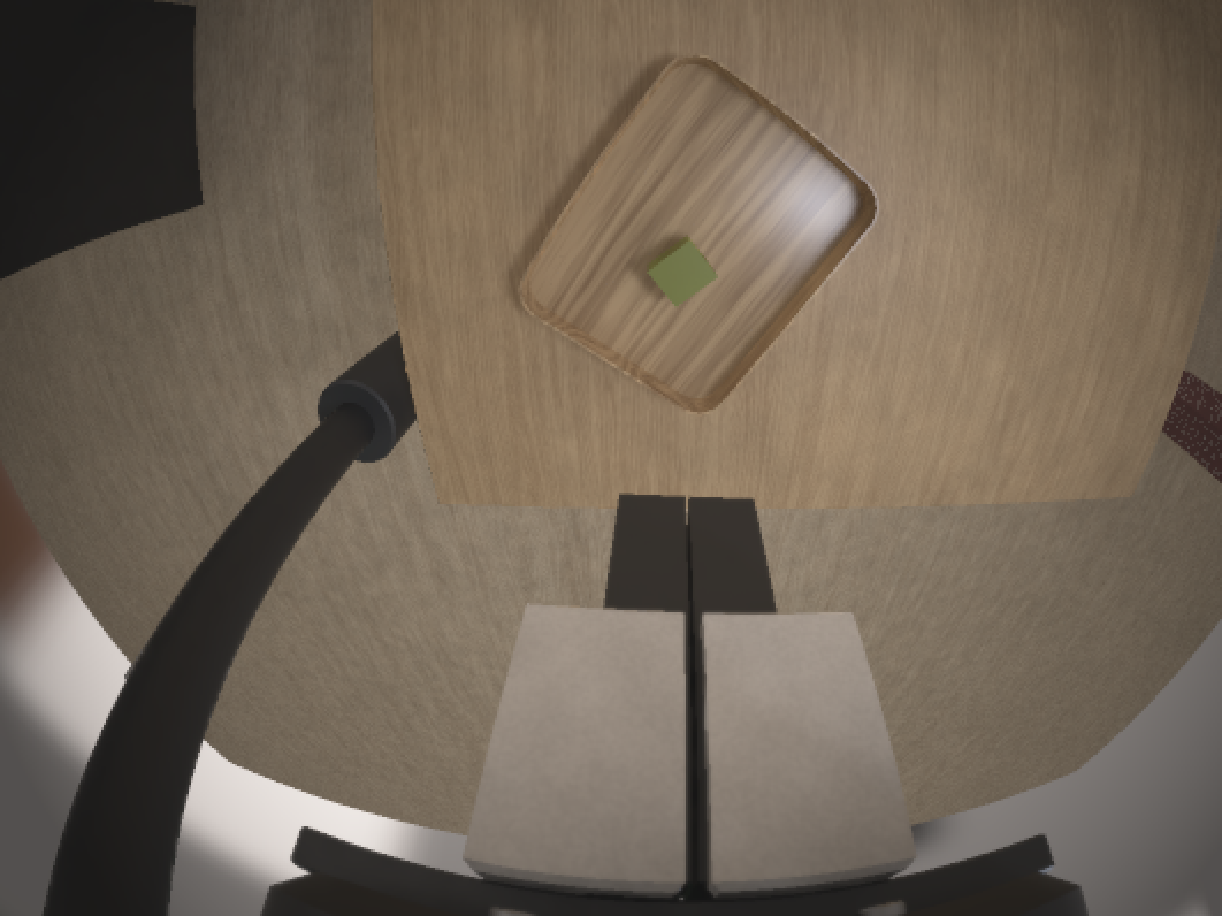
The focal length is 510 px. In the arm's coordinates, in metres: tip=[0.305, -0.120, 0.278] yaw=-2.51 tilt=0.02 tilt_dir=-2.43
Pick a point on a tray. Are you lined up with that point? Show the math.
Tray: at (716, 199)
Spot straight below the gripper: (664, 273)
Error right in the image ≈ 0.037 m
Error up in the image ≈ 0.054 m
Image right, in the arm's axes = (cos(yaw), sin(yaw)) = (cos(-2.51), sin(-2.51)) = (-0.807, -0.590)
Image up, in the arm's axes = (-sin(yaw), cos(yaw)) = (0.590, -0.807)
Move = error right · image right + error up · image up = 0.037 · (-0.807, -0.590) + 0.054 · (0.590, -0.807) = (0.002, -0.065) m
Goal = tip + move = (0.305, -0.120) + (0.002, -0.065) = (0.307, -0.185) m
Length of the move = √(0.002² + (-0.065)²) = 0.065 m
Lined up (within 0.02 m)? 0.065 ≥ 0.02, so no
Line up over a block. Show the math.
Block: at (682, 270)
Spot straight below the gripper: (664, 273)
Error right in the image ≈ 0.012 m
Error up in the image ≈ 0.003 m
Image right, in the arm's axes = (cos(yaw), sin(yaw)) = (cos(-2.51), sin(-2.51)) = (-0.807, -0.590)
Image up, in the arm's axes = (-sin(yaw), cos(yaw)) = (0.590, -0.807)
Move = error right · image right + error up · image up = 0.012 · (-0.807, -0.590) + 0.003 · (0.590, -0.807) = (-0.008, -0.010) m
Goal = tip + move = (0.305, -0.120) + (-0.008, -0.010) = (0.297, -0.130) m
Length of the move = √((-0.008)² + (-0.010)²) = 0.013 m
Lined up already (within 0.02 m)? 0.013 < 0.02, so yes
